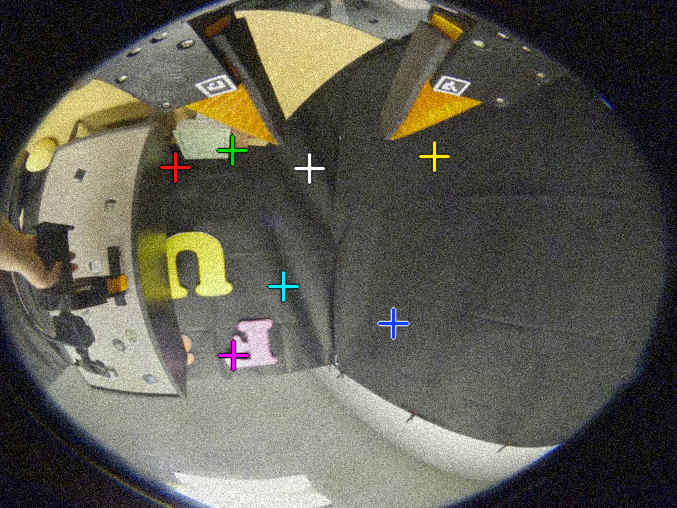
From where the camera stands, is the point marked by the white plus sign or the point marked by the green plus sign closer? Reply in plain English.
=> Between the point marked by the white plus sign and the point marked by the green plus sign, the one that comes first in depth is the point marked by the green plus sign.
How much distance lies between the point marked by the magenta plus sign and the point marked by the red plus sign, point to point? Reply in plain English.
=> The distance from the point marked by the magenta plus sign to the point marked by the red plus sign is 109.3 centimeters.
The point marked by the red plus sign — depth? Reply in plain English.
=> The distance from the camera to the point marked by the red plus sign is 70.4 centimeters.
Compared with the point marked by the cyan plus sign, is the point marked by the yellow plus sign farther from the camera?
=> No.
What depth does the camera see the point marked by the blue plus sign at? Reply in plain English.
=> The distance between the lens and the point marked by the blue plus sign is 88.4 centimeters.
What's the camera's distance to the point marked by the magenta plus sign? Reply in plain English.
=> The depth of the point marked by the magenta plus sign is 101.3 centimeters.
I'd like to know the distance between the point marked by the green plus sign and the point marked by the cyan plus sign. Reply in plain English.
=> The direct distance between the point marked by the green plus sign and the point marked by the cyan plus sign works out to 77.3 centimeters.
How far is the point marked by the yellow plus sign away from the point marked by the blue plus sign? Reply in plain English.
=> The Euclidean distance from the point marked by the yellow plus sign to the point marked by the blue plus sign measures 74.0 centimeters.
